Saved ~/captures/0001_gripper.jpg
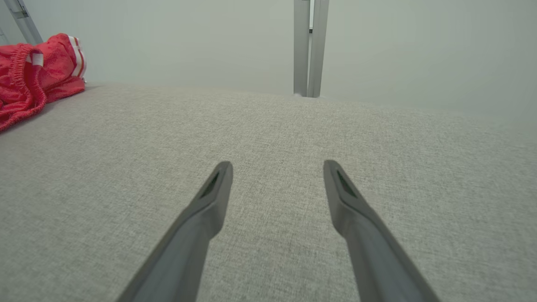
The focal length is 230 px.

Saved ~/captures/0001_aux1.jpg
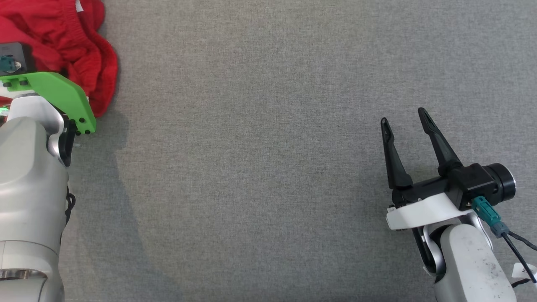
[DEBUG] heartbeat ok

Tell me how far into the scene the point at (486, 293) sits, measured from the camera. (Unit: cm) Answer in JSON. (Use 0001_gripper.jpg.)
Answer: {"answer_cm": 11.2}
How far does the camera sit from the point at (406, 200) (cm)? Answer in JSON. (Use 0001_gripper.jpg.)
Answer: {"answer_cm": 16.1}
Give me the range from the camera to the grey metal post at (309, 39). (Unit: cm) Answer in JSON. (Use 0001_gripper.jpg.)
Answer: {"answer_cm": 55.3}
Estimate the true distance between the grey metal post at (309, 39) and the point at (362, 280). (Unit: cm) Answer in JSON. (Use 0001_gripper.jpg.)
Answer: {"answer_cm": 58.2}
